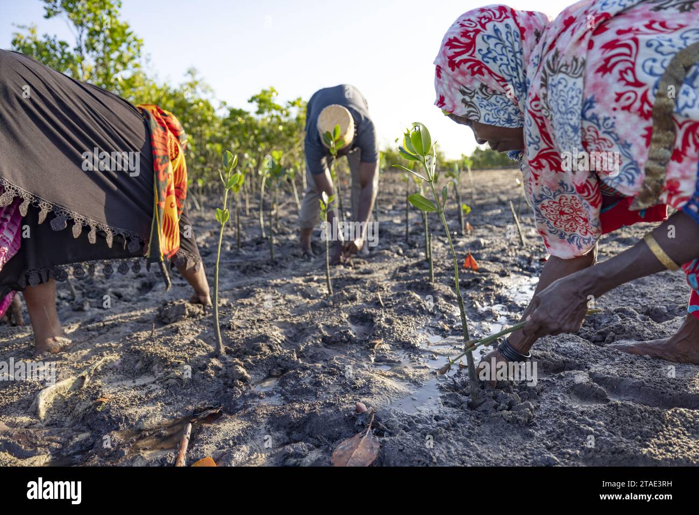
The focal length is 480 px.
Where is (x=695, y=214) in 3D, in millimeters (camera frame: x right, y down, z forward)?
(917, -113, 1282)

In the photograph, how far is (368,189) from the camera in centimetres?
420

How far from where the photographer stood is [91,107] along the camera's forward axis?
2.31 meters

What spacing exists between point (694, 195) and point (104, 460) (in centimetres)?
198

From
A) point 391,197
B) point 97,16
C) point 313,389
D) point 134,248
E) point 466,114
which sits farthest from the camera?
point 391,197

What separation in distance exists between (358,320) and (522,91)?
153 cm

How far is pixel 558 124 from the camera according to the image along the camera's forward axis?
140 cm

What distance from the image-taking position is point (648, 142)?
1.28 meters

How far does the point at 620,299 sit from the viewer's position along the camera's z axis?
275 cm

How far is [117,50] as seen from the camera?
5.63 meters

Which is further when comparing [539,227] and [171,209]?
[171,209]

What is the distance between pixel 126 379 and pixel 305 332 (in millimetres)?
875

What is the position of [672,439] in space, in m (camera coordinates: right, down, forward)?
(1.00, 0.56, 1.49)

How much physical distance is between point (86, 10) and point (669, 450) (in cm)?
641

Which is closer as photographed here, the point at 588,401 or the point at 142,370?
the point at 588,401

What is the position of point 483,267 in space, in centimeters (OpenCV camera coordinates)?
(99, 8, 357)

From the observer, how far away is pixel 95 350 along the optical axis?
2504 millimetres

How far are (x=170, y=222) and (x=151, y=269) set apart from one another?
1668 mm

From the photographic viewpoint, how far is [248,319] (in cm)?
280

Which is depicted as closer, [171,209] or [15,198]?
[15,198]

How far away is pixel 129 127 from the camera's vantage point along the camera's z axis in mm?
2471

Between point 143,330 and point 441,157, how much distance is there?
29.6 feet

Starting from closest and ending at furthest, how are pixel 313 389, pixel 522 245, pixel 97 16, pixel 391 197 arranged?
pixel 313 389 → pixel 522 245 → pixel 97 16 → pixel 391 197
